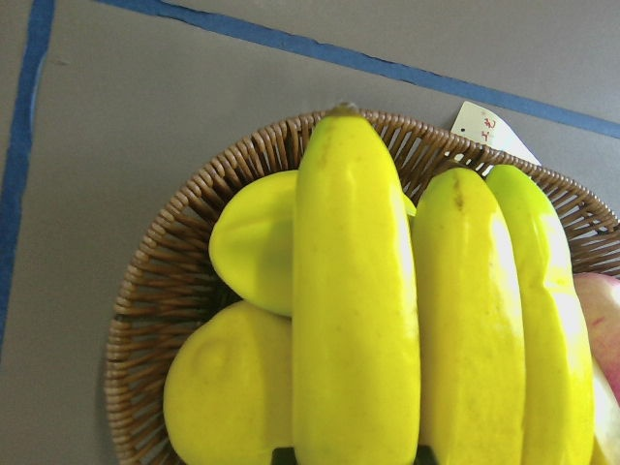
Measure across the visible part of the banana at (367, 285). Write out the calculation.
Physical span ≈ 3.6 cm
Endpoints: (294, 285), (415, 285)
Span in pixels = 415 − 294 = 121 px
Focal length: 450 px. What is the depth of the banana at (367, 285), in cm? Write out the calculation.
Depth = focal length × physical span / span in pixels = 450 × 3.6 / 121 = 13.4 cm
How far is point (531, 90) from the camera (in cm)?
29.2
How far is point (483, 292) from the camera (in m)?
0.150
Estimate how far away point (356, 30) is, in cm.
25.4
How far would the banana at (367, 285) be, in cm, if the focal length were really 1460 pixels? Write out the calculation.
Depth = focal length × physical span / span in pixels = 1460 × 3.6 / 121 = 43.4 cm
